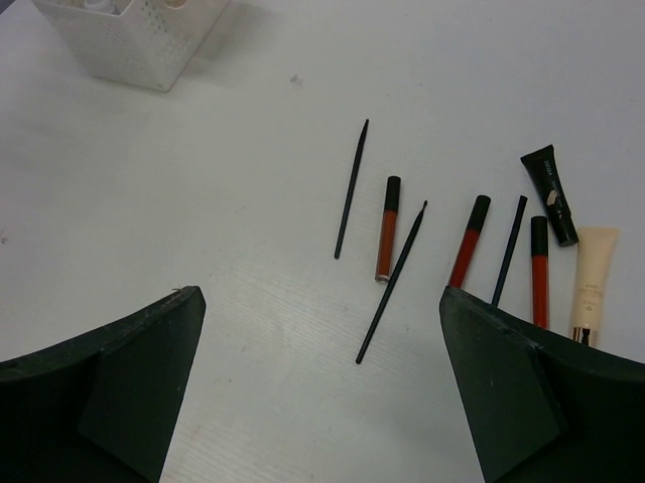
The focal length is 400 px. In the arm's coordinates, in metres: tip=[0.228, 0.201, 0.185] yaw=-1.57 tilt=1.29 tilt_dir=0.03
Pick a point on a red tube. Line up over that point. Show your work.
Red tube: pixel (387, 228)
Where the gripper would land: (346, 363)
Gap right in the picture ≈ 0.040 m
Gap up in the picture ≈ 0.114 m
Picture right, in the arm's axes = (cos(yaw), sin(yaw)) = (cos(-1.57), sin(-1.57)) = (0.001, -1.000)
Picture up, in the arm's axes = (-sin(yaw), cos(yaw)) = (1.000, 0.001)
Move = gap right × picture right + gap up × picture up = 0.040 × (0.001, -1.000) + 0.114 × (1.000, 0.001) = (0.114, -0.040) m
New position = tip + move = (0.228, 0.201) + (0.114, -0.040) = (0.342, 0.161) m
Length of the move = √(0.114² + (-0.040)²) = 0.121 m
Lined up to begin with (within 0.02 m)? 0.121 ≥ 0.02, so no
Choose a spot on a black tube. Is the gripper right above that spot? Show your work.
Black tube: pixel (550, 194)
Where the gripper would land: (346, 363)
Gap right in the picture ≈ 0.183 m
Gap up in the picture ≈ 0.137 m
Picture right, in the arm's axes = (cos(yaw), sin(yaw)) = (cos(-1.57), sin(-1.57)) = (0.001, -1.000)
Picture up, in the arm's axes = (-sin(yaw), cos(yaw)) = (1.000, 0.001)
Move = gap right × picture right + gap up × picture up = 0.183 × (0.001, -1.000) + 0.137 × (1.000, 0.001) = (0.137, -0.183) m
New position = tip + move = (0.228, 0.201) + (0.137, -0.183) = (0.365, 0.018) m
Length of the move = √(0.137² + (-0.183)²) = 0.229 m
Lined up (within 0.02 m)? 0.229 ≥ 0.02, so no
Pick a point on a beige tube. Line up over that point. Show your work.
Beige tube: pixel (593, 281)
Where the gripper would land: (346, 363)
Gap right in the picture ≈ 0.198 m
Gap up in the picture ≈ 0.057 m
Picture right, in the arm's axes = (cos(yaw), sin(yaw)) = (cos(-1.57), sin(-1.57)) = (0.001, -1.000)
Picture up, in the arm's axes = (-sin(yaw), cos(yaw)) = (1.000, 0.001)
Move = gap right × picture right + gap up × picture up = 0.198 × (0.001, -1.000) + 0.057 × (1.000, 0.001) = (0.057, -0.198) m
New position = tip + move = (0.228, 0.201) + (0.057, -0.198) = (0.285, 0.003) m
Length of the move = √(0.057² + (-0.198)²) = 0.206 m
Lined up to begin with (within 0.02 m)? 0.206 ≥ 0.02, so no
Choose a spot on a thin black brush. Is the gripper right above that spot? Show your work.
Thin black brush: pixel (351, 189)
Where the gripper would land: (346, 363)
Gap right in the picture ≈ 0.009 m
Gap up in the picture ≈ 0.161 m
Picture right, in the arm's axes = (cos(yaw), sin(yaw)) = (cos(-1.57), sin(-1.57)) = (0.001, -1.000)
Picture up, in the arm's axes = (-sin(yaw), cos(yaw)) = (1.000, 0.001)
Move = gap right × picture right + gap up × picture up = 0.009 × (0.001, -1.000) + 0.161 × (1.000, 0.001) = (0.161, -0.009) m
New position = tip + move = (0.228, 0.201) + (0.161, -0.009) = (0.389, 0.192) m
Length of the move = √(0.161² + (-0.009)²) = 0.161 m
Lined up (within 0.02 m)? 0.161 ≥ 0.02, so no
